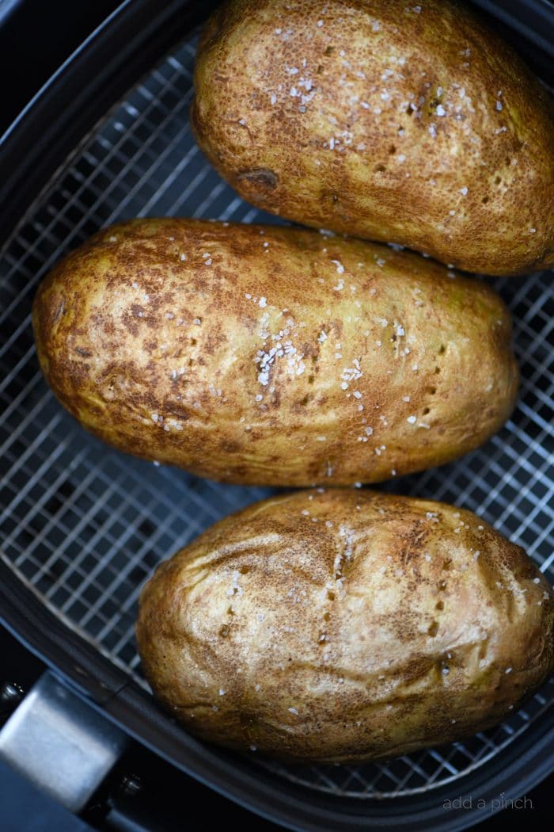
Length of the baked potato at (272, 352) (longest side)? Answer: approx. 0.128 meters
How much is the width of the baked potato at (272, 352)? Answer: approx. 0.067 meters
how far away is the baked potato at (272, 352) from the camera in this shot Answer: approx. 0.319 meters
